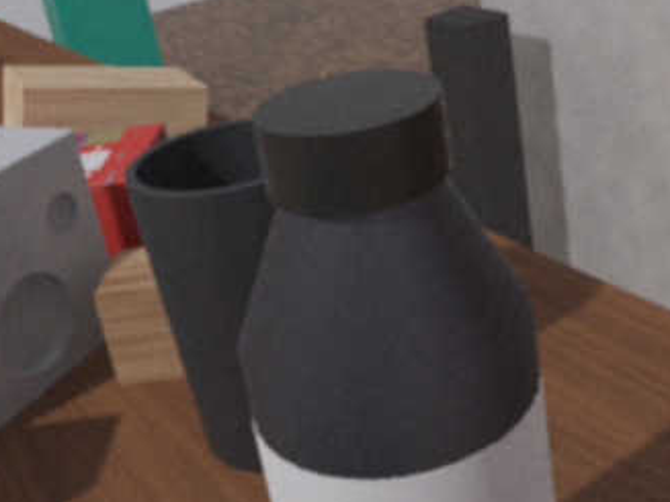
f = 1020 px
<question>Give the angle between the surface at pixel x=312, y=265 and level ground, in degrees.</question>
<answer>65</answer>
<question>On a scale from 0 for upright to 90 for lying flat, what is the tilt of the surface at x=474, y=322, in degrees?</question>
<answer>25</answer>
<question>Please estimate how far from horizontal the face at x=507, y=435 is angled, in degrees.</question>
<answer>89</answer>
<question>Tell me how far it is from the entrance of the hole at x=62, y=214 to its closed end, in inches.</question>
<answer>0.2</answer>
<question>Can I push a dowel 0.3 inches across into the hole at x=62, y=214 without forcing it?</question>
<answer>Yes.</answer>
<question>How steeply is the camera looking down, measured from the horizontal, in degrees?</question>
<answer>26</answer>
